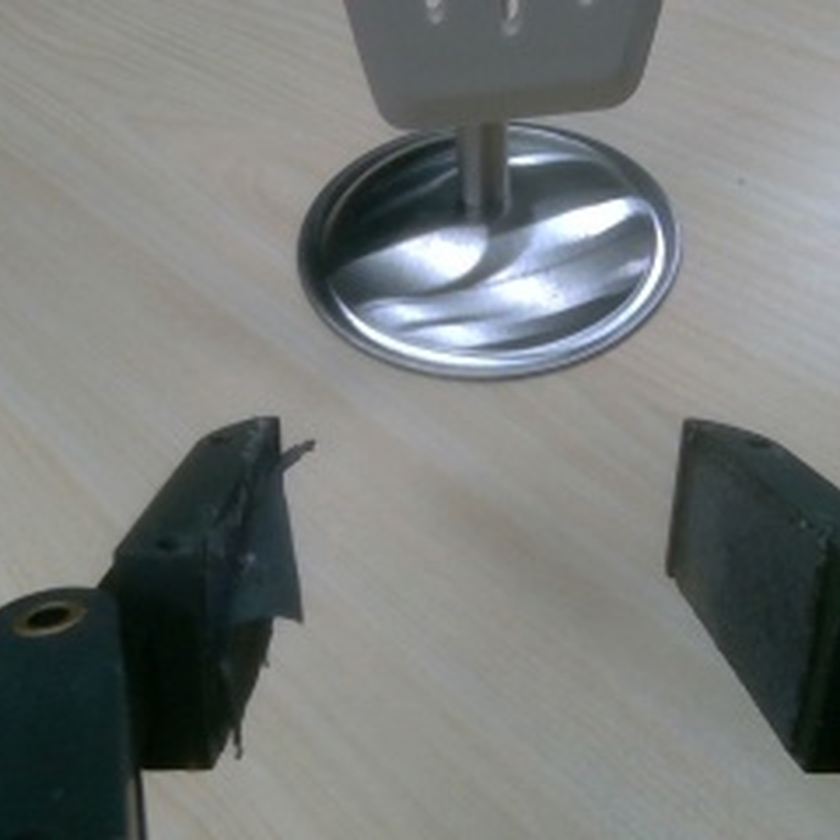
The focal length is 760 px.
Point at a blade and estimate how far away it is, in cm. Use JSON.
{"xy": [505, 54], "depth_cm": 11.3}
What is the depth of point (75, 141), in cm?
36.3
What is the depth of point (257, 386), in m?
0.27
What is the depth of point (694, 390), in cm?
24.9
